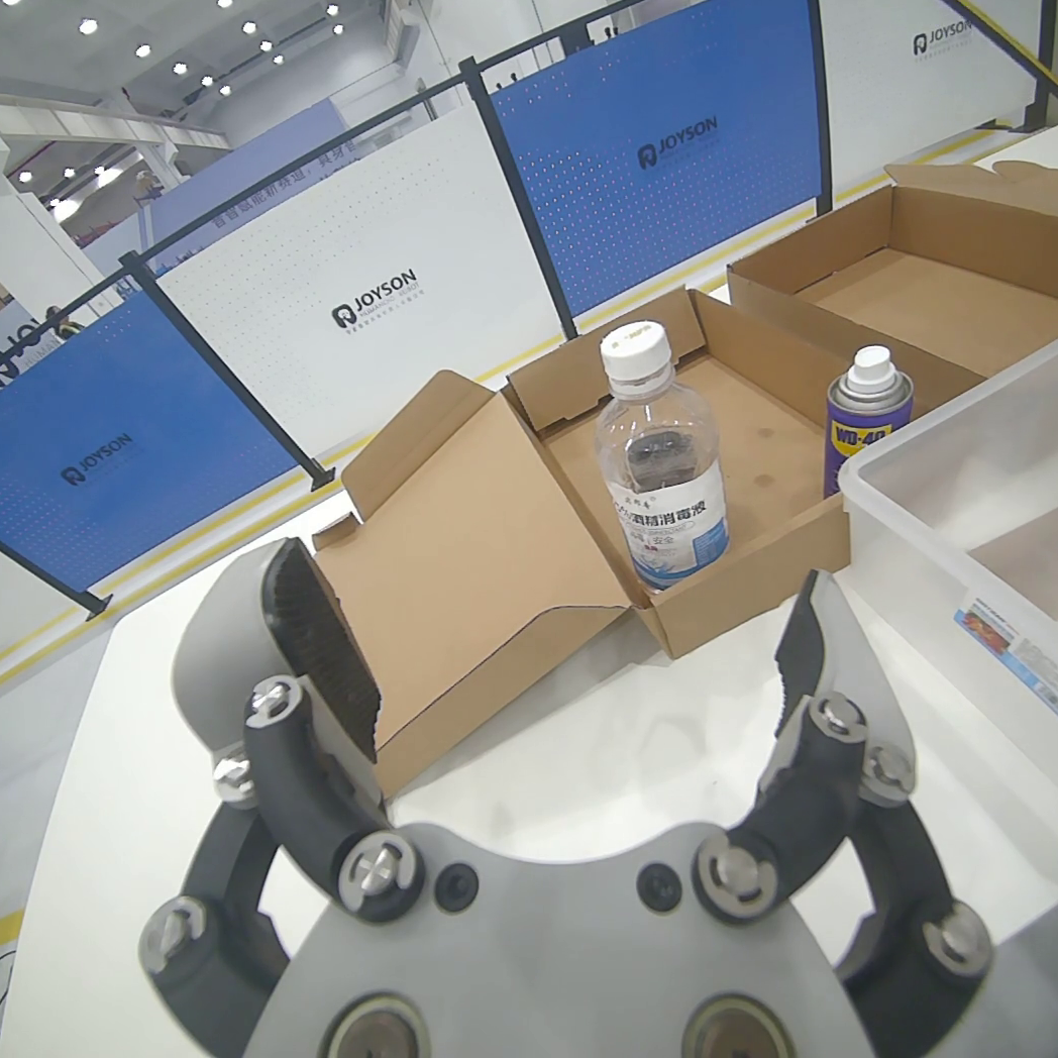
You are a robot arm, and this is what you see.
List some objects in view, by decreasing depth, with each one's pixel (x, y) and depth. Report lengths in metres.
1. open cardboard box: [488, 548]; 0.364 m
2. blue spray can: [873, 399]; 0.257 m
3. clear plastic bottle: [657, 438]; 0.235 m

